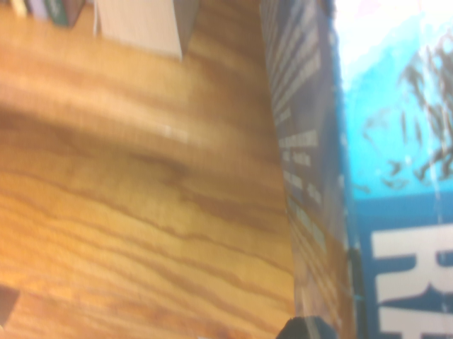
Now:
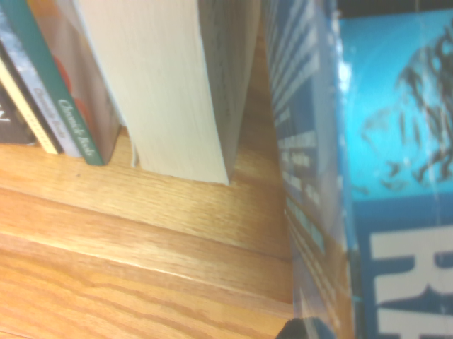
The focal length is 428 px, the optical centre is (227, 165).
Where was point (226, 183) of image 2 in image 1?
[180, 58]
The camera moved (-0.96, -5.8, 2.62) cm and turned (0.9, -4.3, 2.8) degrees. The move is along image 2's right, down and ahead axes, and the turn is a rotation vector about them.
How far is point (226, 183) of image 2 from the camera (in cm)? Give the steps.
In image 1: (180, 58)
Lens distortion: small
With the camera's turn undone = (180, 58) rotated by (-0.9, 4.3, -2.8) degrees = (207, 67)
Disparity in y = 67 − 183 = -116 px
Pixels from centre = 67 − 165 = -98 px
Depth = (focal length × move down − pixels from centre × move ahead) / disparity = (428 × (-5.8) − (-98) × 2.62) / (-116) = (-2482.4 − (-256.76)) / (-116) = -2225.64 / (-116) = 19.2 cm
